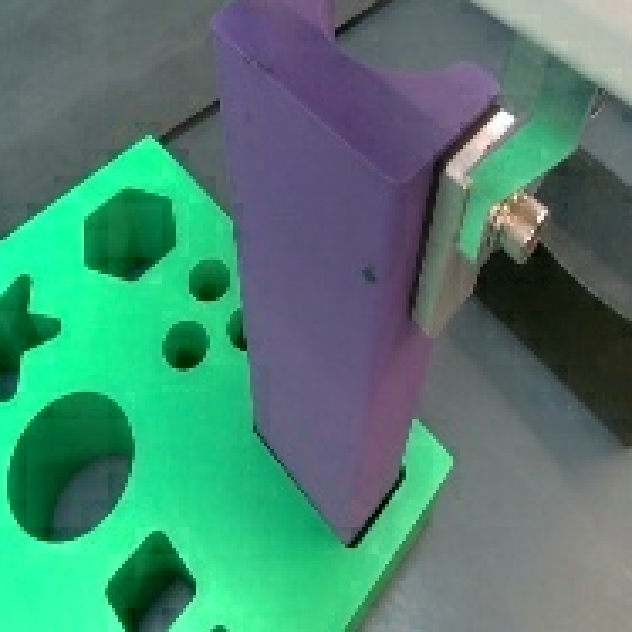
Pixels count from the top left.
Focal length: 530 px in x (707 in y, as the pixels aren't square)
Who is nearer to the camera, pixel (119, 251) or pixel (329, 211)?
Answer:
The nearer one is pixel (329, 211).
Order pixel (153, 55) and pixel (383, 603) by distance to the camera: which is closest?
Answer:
The closer one is pixel (383, 603).
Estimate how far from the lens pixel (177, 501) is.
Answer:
Looks like 219 millimeters.
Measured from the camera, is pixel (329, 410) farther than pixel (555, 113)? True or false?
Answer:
True.
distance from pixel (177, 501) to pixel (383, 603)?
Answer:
That's roughly 105 millimeters.
